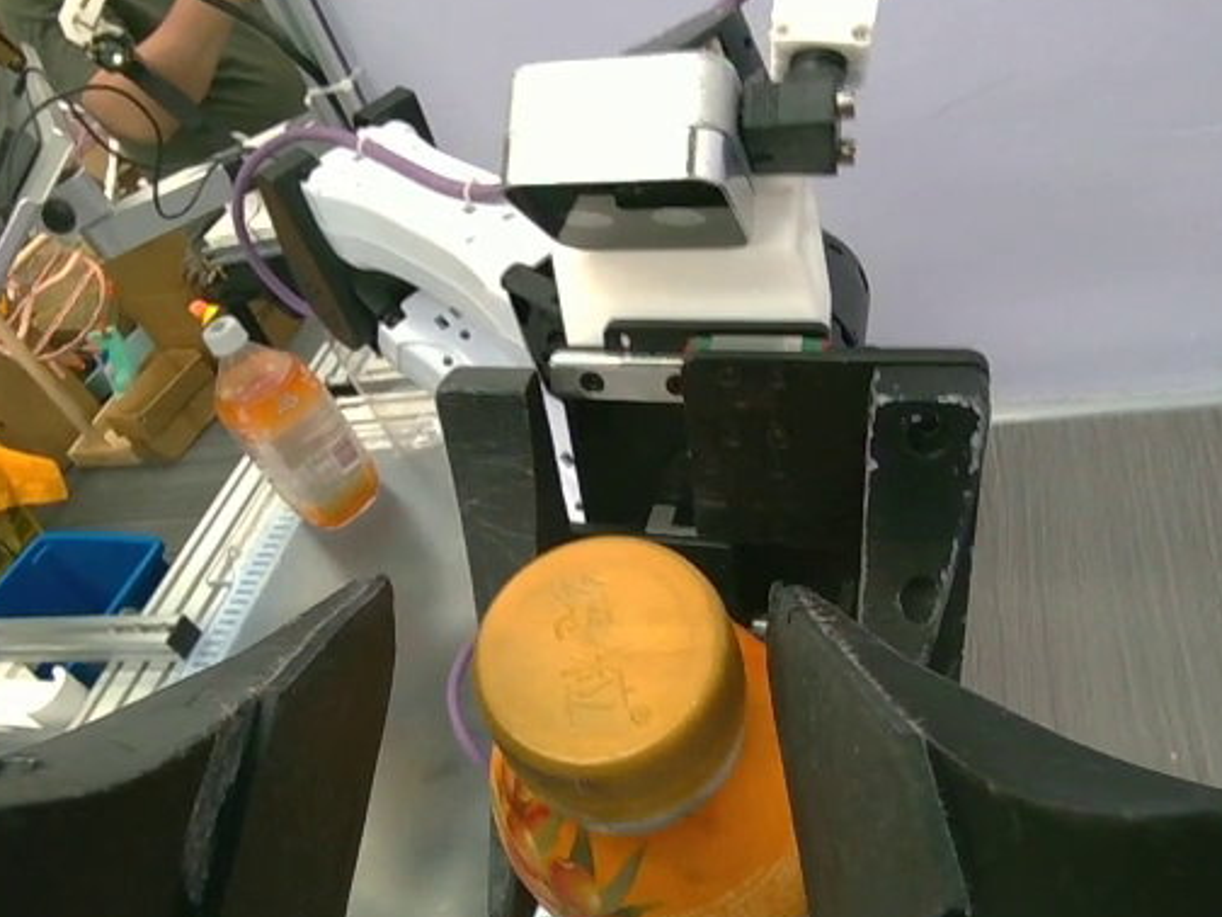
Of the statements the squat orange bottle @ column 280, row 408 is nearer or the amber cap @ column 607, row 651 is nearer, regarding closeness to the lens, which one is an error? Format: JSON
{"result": "the squat orange bottle is nearer"}
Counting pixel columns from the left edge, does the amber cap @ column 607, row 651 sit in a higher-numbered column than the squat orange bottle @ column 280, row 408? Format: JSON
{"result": "yes"}
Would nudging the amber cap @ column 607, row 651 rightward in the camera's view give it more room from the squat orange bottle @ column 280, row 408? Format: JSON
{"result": "yes"}
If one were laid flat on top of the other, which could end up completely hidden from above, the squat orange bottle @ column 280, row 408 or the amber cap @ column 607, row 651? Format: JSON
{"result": "the amber cap"}
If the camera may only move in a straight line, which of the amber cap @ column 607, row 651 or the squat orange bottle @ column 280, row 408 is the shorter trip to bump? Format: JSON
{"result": "the amber cap"}
